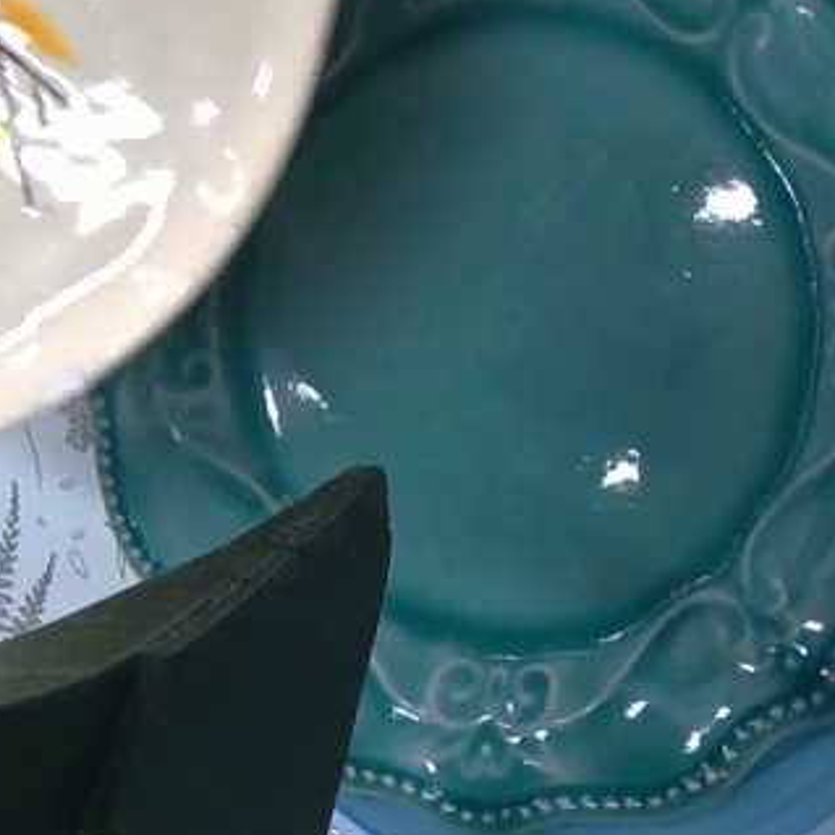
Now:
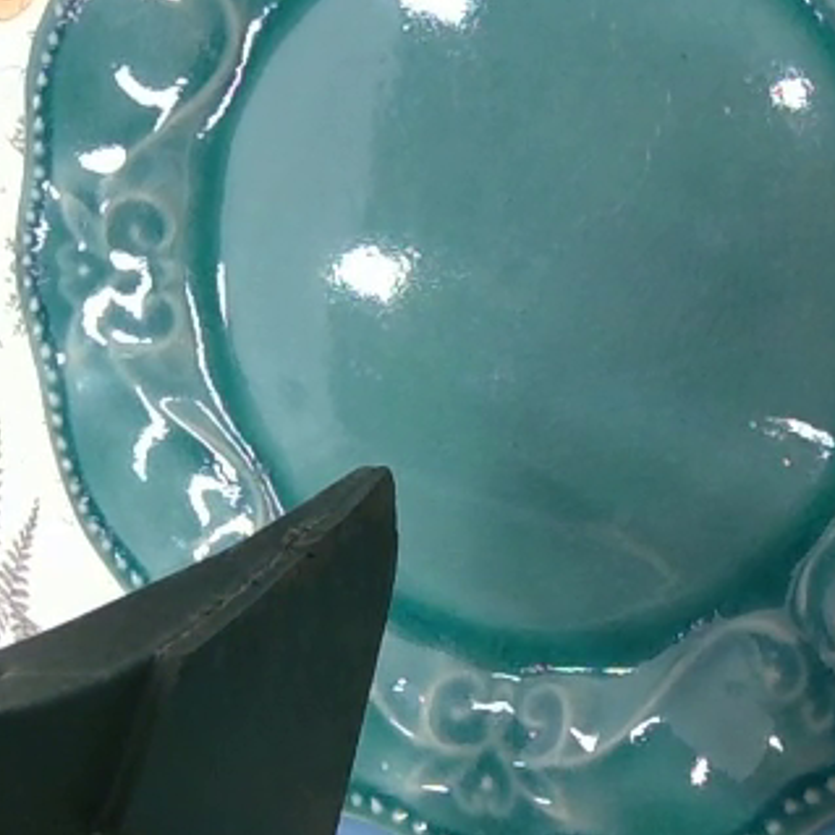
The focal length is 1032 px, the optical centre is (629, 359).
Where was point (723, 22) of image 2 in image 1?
[670, 126]
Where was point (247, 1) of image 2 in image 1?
hidden
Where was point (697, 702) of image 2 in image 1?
[662, 664]
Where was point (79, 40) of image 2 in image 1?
hidden
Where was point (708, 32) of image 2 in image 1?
[658, 134]
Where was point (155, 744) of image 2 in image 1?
on the gripper
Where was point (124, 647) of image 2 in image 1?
on the gripper
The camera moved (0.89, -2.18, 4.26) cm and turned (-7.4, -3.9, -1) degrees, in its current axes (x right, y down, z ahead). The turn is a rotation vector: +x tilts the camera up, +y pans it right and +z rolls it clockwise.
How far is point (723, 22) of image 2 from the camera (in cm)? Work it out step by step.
Same point in image 1: (670, 126)
Lens distortion: small
With the camera's turn undone = (670, 126) rotated by (7.4, 3.9, 1) degrees = (749, -19)
Parallax in y = -19 - 22 = -41 px
Pixels from centre = -19 - 359 = -378 px
Depth = (focal length * move down - pixels from centre * move ahead) / parallax = (1032 * (-2.18) - (-378) * 4.26) / (-41) = (-2249.76 - (-1610.28)) / (-41) = -639.48 / (-41) = 15.6 cm
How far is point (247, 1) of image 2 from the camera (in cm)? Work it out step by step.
Same point in image 1: hidden, so can't triangulate
Depth by eye ≈ 18.8 cm
